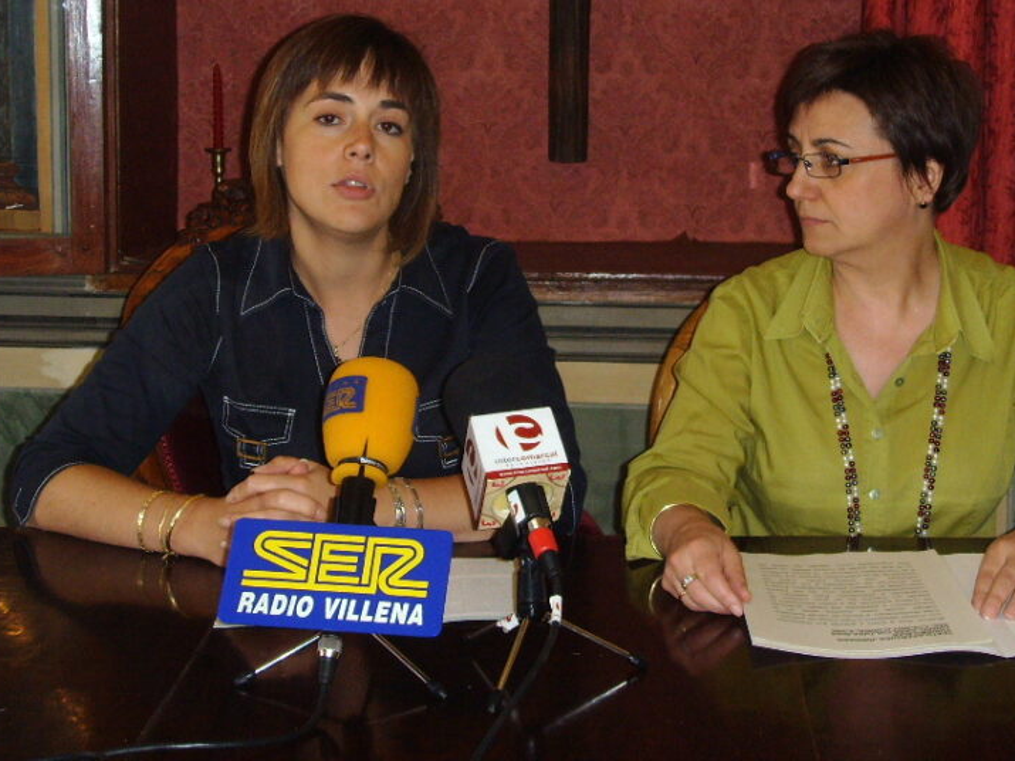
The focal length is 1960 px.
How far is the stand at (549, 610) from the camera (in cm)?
157.3
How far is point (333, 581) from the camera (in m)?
1.510
